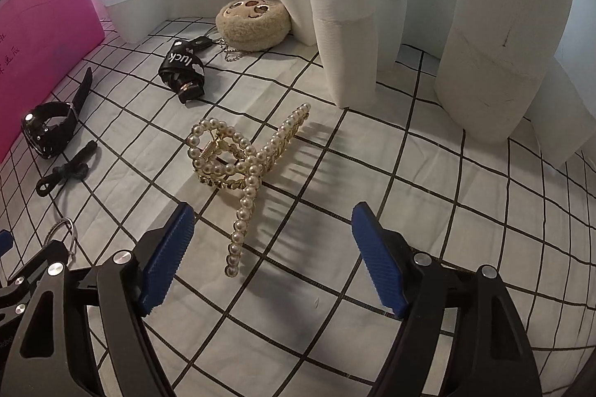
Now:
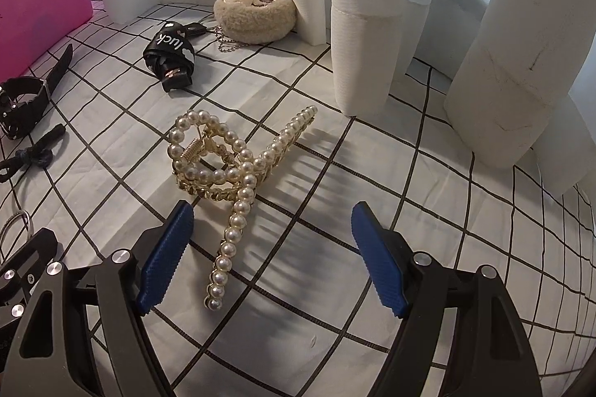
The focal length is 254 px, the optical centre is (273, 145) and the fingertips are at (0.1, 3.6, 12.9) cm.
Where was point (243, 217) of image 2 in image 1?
[250, 199]
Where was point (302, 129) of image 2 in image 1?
[298, 124]
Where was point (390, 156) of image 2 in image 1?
[382, 140]
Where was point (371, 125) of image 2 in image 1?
[363, 114]
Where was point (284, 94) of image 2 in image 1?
[285, 94]
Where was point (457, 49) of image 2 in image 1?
[442, 33]
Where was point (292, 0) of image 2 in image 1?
[284, 7]
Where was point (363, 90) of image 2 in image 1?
[351, 85]
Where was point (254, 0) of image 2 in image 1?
[250, 12]
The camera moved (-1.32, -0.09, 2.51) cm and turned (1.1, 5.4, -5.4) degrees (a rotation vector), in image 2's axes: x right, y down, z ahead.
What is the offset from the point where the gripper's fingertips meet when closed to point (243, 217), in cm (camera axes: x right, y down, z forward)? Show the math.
Match in image 1: (250, 199)
Lens distortion: small
Corrected for the turn = (250, 199) rotated by (-1.1, -5.4, 5.4) degrees = (220, 201)
Shift in x = 220 - 243 = -23 px
Pixels from centre = 220 - 273 = -53 px
Depth = (focal length × move right - pixels from centre × move ahead) / shift = (254 × (-1.32) - (-53) × 2.51) / (-23) = (-335.28 - (-133.03)) / (-23) = -202.25 / (-23) = 8.8 cm
Right of the camera = (x - centre x) × depth / focal length = (243 - 273) × 8.8 / 254 = -1.0 cm
Down from the camera = (y - centre y) × depth / focal length = (217 - 145) × 8.8 / 254 = 2.5 cm
From the fingertips = (right, down, depth) - fingertips = (-1.0, 2.5, 8.8) - (0.1, 3.6, 12.9) = (-1.1, -1.1, -4.1) cm
Between the fingers? no
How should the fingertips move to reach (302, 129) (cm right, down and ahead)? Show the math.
Match in image 1: (298, 124)
Lens distortion: small
Corrected for the turn = (298, 124) rotated by (-1.1, -5.4, 5.4) degrees = (276, 130)
Shift in x = 276 - 302 = -26 px
Pixels from centre = 276 - 273 = 3 px
Depth = (focal length × move right - pixels from centre × move ahead) / shift = (254 × (-1.32) - 3 × 2.51) / (-26) = (-335.28 - 7.53) / (-26) = -342.81 / (-26) = 13.2 cm
Right of the camera = (x - centre x) × depth / focal length = (302 - 273) × 13.2 / 254 = 1.5 cm
Down from the camera = (y - centre y) × depth / focal length = (129 - 145) × 13.2 / 254 = -0.8 cm
From the fingertips = (right, down, depth) - fingertips = (1.5, -0.8, 13.2) - (0.1, 3.6, 12.9) = (1.4, -4.4, 0.3) cm
Between the fingers? no
